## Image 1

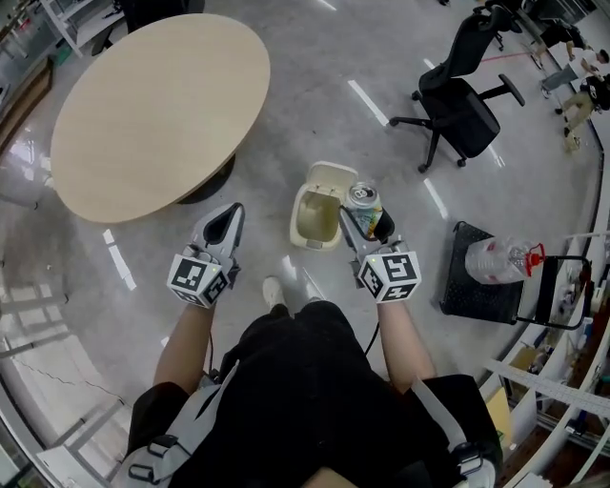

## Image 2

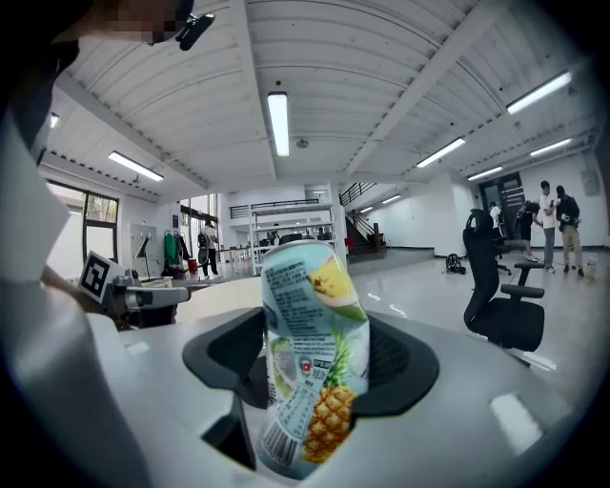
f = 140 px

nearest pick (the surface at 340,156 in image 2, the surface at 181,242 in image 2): the surface at 340,156 in image 2
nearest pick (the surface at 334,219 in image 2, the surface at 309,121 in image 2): the surface at 309,121 in image 2
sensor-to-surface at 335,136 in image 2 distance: 7 ft
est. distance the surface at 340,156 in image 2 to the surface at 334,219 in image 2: 5 ft
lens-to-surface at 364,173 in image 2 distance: 12 ft
